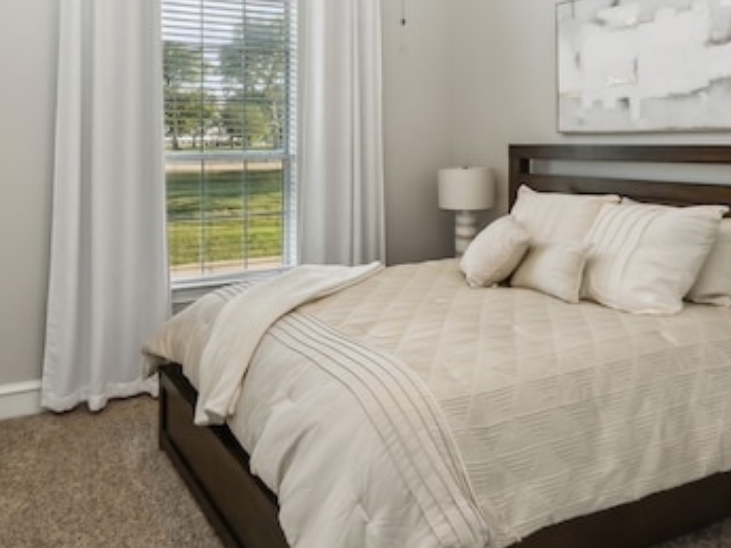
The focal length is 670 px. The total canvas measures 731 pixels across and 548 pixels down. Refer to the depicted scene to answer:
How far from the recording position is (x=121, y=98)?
121 inches

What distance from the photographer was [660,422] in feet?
6.64

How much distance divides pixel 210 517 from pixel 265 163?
6.83 feet

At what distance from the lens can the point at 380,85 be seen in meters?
3.85

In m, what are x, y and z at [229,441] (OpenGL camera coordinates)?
(-0.43, -0.52, -2.09)

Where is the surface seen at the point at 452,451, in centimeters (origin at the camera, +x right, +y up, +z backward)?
(19, -40, -161)

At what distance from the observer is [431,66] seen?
416cm

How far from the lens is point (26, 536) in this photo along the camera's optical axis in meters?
2.13

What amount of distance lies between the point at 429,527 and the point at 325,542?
0.22 m

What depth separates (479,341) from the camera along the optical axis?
2.03m

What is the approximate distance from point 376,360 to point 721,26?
2.13m

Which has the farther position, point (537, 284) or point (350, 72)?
point (350, 72)

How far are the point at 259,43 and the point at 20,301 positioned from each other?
1.85 metres

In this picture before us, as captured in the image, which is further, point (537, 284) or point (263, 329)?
point (537, 284)

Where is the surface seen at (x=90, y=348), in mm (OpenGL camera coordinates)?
(-1349, -360, -3158)

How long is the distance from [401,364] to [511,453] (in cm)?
33

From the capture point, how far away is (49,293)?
3.06m

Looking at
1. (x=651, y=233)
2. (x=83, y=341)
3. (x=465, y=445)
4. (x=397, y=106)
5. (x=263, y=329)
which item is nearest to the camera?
(x=465, y=445)

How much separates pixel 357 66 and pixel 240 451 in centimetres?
243

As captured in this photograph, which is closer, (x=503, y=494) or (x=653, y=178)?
(x=503, y=494)

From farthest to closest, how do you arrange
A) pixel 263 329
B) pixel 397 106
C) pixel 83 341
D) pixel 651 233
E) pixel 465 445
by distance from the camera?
pixel 397 106 > pixel 83 341 > pixel 651 233 > pixel 263 329 > pixel 465 445

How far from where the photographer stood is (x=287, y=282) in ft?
8.36

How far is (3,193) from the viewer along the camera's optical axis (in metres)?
2.96
